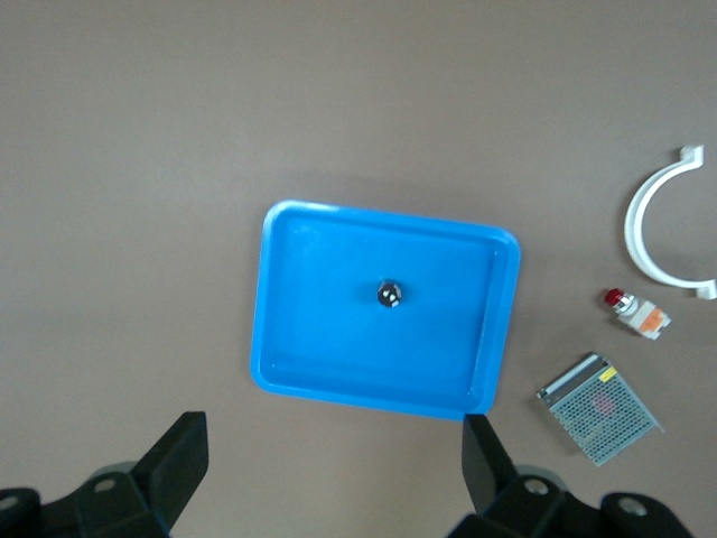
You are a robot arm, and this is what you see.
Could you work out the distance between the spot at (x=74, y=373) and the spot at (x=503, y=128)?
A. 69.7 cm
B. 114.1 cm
A. 69.7 cm
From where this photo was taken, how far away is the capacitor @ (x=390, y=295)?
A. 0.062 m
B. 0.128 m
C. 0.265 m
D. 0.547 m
D. 0.547 m
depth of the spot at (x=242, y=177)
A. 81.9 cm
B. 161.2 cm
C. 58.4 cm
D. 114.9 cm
C. 58.4 cm
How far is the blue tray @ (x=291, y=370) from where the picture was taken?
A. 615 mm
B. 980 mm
A. 615 mm
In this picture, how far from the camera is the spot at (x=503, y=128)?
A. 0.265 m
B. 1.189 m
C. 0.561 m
C. 0.561 m
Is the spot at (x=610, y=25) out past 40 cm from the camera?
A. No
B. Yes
B. Yes
